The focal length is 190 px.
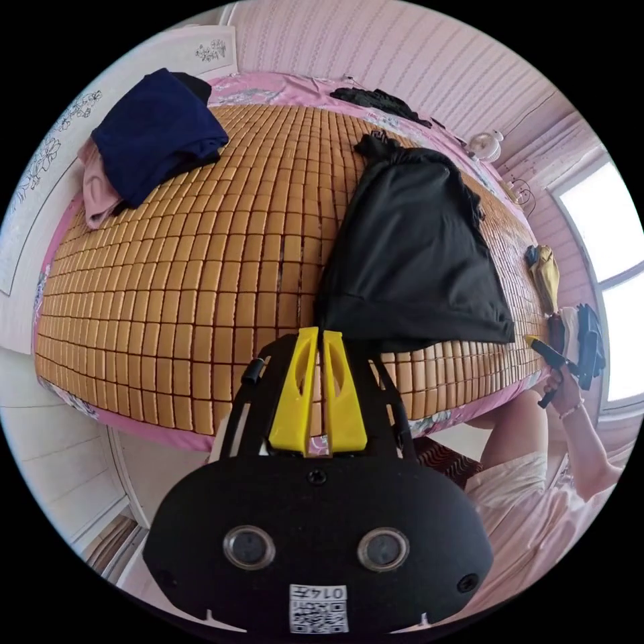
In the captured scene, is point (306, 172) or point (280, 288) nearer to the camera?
point (280, 288)

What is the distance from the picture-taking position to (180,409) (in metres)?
0.170

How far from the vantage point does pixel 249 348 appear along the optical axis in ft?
0.663

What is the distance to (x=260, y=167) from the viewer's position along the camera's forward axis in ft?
0.843

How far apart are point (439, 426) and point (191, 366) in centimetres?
39.4

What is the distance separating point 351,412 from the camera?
2.82 inches

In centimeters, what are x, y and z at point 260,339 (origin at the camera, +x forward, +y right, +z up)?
(20.6, -7.2, -1.2)

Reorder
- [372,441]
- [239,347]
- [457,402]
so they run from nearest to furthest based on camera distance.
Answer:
[372,441] → [239,347] → [457,402]

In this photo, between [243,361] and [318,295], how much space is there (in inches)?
4.63

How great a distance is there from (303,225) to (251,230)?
0.074 metres

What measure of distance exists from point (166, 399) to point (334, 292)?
24.4cm

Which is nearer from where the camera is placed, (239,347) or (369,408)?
(369,408)

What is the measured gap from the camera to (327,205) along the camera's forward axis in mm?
266

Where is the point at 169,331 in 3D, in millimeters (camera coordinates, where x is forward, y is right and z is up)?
(182, -187, -4)

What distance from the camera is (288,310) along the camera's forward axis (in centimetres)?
21.8

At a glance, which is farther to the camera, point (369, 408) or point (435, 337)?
point (435, 337)

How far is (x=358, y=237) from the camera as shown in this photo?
0.241 meters

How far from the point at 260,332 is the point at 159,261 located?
0.603ft

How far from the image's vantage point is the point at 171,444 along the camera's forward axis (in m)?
0.179

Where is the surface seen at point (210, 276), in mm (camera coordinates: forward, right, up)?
(205, -141, 65)

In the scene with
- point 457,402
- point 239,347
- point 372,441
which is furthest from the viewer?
point 457,402

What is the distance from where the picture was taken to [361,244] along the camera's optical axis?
240 millimetres

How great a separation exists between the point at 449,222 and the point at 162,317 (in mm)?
533
